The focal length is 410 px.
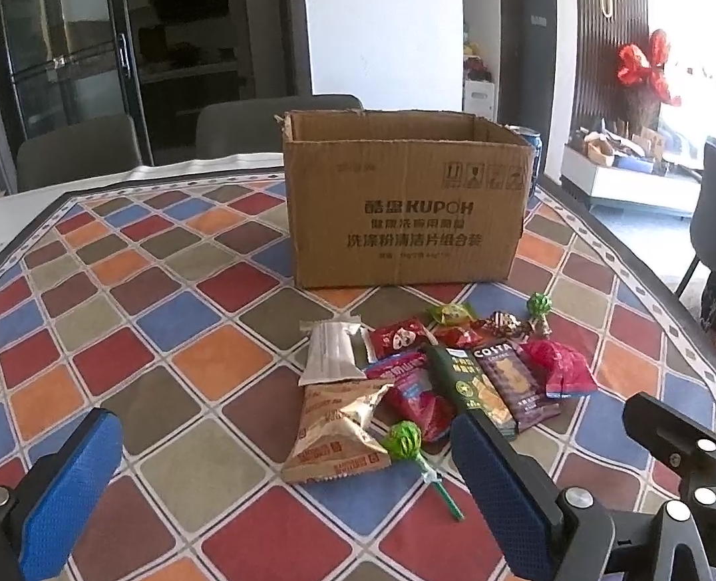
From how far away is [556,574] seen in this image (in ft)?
0.161

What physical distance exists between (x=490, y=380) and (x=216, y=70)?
337.6 cm

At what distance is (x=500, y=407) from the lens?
0.882 ft

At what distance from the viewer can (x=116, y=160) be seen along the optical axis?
0.819m

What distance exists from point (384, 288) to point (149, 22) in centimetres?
367.6

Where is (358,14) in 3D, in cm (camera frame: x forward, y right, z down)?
(122.8, 4.4, -98.3)

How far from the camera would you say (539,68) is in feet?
9.030

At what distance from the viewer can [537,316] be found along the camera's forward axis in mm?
364

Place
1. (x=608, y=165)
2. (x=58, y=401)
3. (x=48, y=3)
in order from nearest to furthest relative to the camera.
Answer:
1. (x=58, y=401)
2. (x=48, y=3)
3. (x=608, y=165)

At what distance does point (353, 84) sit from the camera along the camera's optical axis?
1383 mm

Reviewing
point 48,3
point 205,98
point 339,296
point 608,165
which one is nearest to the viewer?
point 339,296

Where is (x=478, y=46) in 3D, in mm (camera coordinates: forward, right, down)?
(3296, 1249, -2298)

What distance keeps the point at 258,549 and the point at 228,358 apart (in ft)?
0.544

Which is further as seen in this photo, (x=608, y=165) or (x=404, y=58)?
(x=608, y=165)

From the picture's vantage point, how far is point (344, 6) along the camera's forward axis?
1.205m

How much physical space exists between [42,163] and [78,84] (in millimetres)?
867

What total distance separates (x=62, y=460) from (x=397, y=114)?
1.496 ft

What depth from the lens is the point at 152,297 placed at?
0.385 metres

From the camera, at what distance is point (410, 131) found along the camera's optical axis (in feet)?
1.476

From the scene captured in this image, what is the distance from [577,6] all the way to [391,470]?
109.89 inches

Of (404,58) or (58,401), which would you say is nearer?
(58,401)

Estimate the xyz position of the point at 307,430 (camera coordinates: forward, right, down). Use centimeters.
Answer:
(23.7, -2.9, 8.5)

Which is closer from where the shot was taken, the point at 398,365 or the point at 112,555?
the point at 112,555
